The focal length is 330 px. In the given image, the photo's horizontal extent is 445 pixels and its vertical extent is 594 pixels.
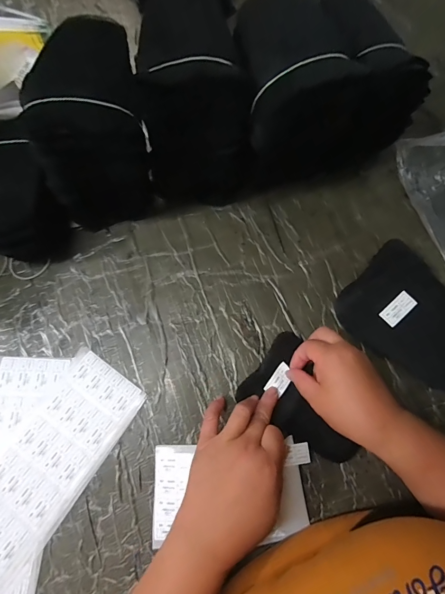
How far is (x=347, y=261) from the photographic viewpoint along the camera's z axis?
0.430m

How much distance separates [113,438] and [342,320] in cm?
30.0

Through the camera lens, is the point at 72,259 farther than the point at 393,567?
Yes

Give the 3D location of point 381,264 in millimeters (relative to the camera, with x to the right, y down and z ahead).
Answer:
(193, -39, 400)

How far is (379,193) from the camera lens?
46.2 centimetres

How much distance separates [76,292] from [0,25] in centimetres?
48.3

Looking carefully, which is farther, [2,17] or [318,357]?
[2,17]

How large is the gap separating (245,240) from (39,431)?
0.334 m

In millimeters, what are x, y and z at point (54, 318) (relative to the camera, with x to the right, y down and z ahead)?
(-207, 26, 407)

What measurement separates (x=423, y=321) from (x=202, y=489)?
303 millimetres

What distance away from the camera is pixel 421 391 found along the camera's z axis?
0.378 meters

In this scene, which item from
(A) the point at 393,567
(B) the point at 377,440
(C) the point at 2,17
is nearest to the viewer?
(A) the point at 393,567

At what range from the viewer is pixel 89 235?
0.444 meters

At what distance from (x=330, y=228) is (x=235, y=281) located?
0.493 feet

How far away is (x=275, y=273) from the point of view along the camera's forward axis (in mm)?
429

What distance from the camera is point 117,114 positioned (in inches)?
12.15

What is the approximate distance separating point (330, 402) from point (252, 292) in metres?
0.164

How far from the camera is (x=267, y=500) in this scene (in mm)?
285

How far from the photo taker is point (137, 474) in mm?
356

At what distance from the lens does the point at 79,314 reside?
16.09 inches

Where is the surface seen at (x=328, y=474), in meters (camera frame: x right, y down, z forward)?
(0.113, 0.190, 0.354)

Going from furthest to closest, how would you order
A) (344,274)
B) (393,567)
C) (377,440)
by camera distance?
1. (344,274)
2. (377,440)
3. (393,567)

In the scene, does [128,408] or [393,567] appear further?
[128,408]
